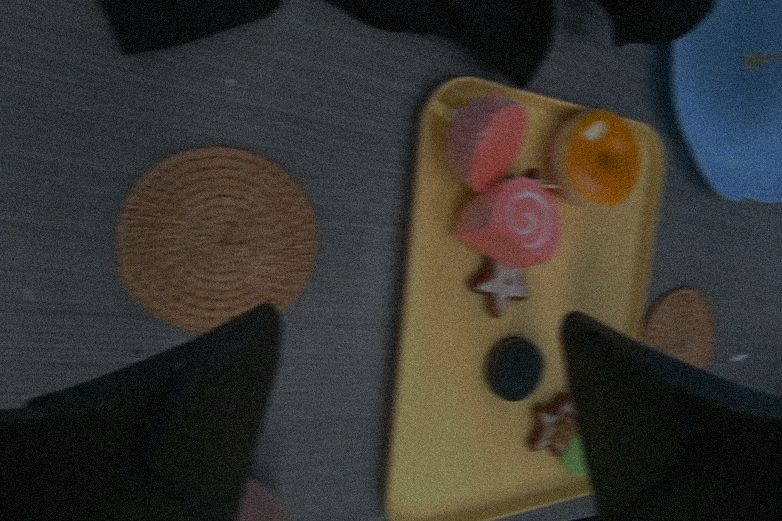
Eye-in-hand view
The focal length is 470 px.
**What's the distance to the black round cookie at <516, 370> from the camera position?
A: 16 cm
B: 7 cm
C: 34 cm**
C

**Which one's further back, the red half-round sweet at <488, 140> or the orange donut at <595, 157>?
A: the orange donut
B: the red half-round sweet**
A

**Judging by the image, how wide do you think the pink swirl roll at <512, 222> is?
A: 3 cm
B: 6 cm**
B

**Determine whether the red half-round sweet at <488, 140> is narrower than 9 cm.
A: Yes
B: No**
A

